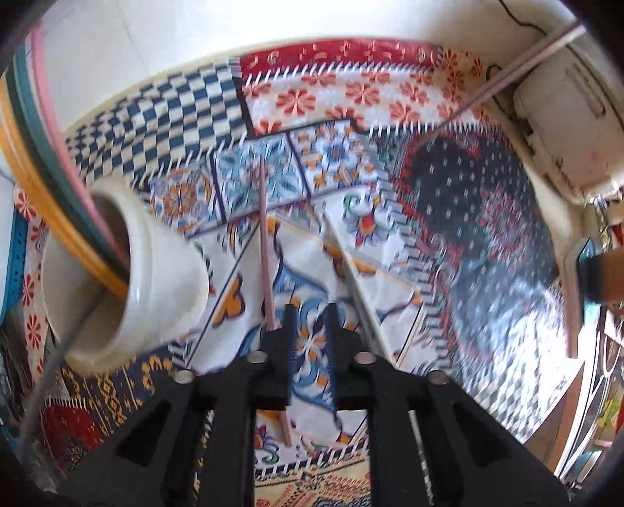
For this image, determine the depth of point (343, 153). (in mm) approx. 200 mm
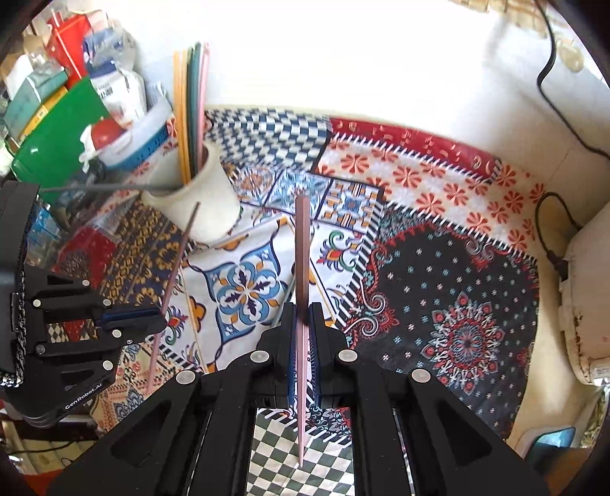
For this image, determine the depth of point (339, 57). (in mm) approx. 213 mm
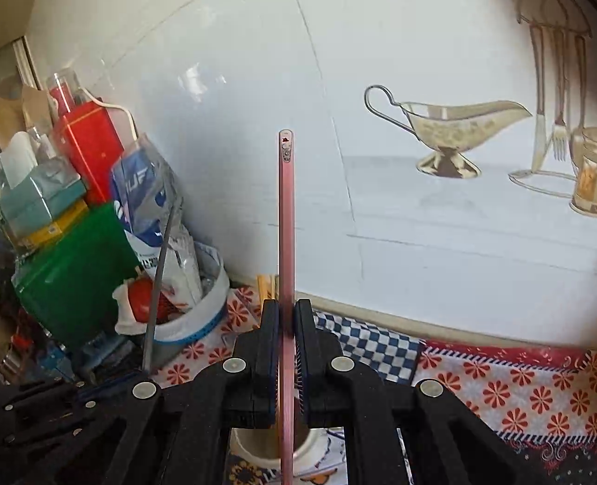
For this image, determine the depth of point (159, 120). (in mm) approx. 347 mm
